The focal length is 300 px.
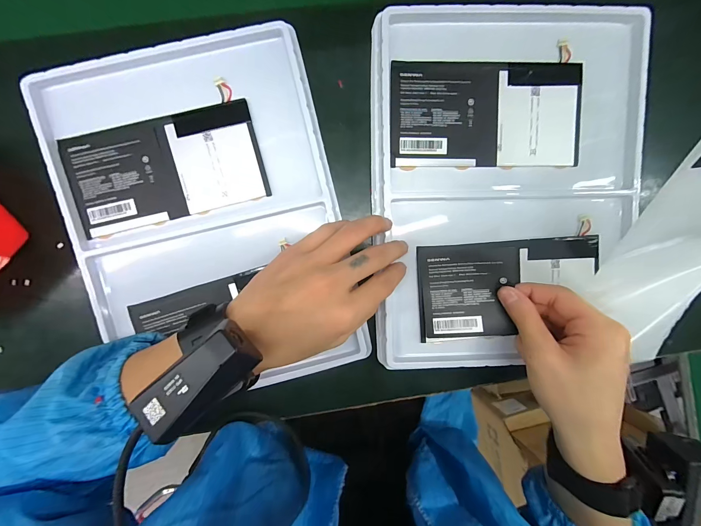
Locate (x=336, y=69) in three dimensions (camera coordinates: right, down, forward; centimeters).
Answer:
(-1.4, -18.5, 28.4)

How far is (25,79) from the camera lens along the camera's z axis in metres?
0.26

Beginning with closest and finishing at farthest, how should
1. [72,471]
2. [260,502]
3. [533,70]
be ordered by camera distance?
[72,471], [260,502], [533,70]

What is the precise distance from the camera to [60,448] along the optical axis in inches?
7.42

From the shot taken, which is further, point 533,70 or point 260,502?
point 533,70

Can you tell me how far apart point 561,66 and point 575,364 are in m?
0.26

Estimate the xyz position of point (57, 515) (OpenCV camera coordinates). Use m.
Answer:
(-0.184, 0.158, 0.186)

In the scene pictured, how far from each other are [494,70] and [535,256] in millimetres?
172

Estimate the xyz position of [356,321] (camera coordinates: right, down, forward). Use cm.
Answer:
(0.4, 4.1, 20.8)

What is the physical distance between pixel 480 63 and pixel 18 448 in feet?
1.47

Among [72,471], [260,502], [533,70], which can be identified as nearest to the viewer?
[72,471]

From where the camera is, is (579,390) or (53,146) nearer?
(579,390)

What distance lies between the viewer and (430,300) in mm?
278

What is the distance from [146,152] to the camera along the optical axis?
0.896 ft

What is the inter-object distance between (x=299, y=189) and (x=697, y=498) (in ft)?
1.25

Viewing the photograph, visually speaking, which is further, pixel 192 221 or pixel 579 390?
pixel 192 221

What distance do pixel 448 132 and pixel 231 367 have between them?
25.8 cm

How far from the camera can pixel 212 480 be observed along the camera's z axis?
0.23m

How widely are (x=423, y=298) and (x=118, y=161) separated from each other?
311mm

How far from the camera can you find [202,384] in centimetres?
16.0

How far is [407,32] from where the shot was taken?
0.26 m

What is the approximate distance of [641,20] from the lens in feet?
0.86

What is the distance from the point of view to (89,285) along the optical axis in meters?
0.27
